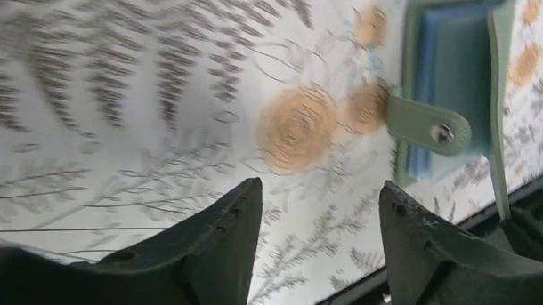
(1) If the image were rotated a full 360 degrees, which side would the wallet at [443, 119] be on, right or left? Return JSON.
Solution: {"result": "right"}
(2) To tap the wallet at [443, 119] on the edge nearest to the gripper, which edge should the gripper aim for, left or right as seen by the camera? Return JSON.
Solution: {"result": "left"}
